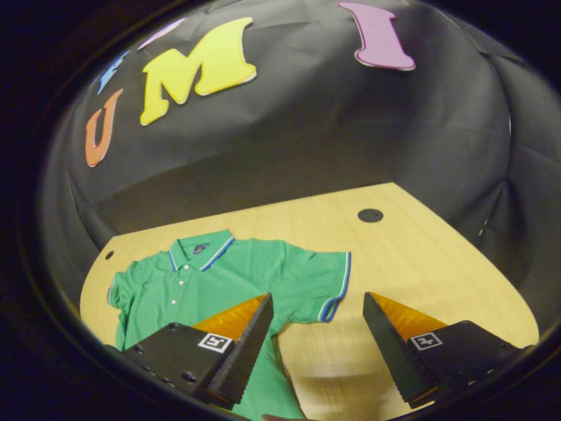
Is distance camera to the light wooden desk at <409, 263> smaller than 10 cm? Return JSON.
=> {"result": false}
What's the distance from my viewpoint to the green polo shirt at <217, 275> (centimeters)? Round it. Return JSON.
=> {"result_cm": 29}
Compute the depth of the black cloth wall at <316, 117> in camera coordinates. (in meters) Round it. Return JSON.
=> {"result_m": 0.33}
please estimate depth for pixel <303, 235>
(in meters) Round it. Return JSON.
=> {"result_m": 0.34}
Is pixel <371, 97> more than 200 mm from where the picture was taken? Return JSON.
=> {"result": true}
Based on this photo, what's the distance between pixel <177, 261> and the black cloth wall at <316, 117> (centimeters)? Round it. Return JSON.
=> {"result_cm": 43}
